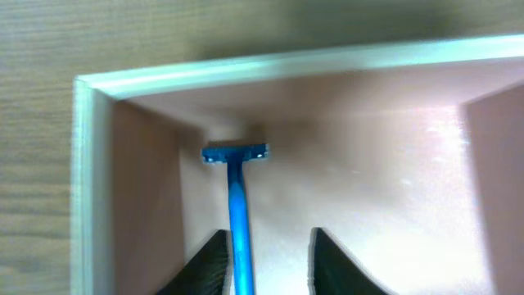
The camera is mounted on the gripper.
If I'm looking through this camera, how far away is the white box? Approx. 17.0 cm
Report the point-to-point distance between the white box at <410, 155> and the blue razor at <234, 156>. Approx. 11.3 cm
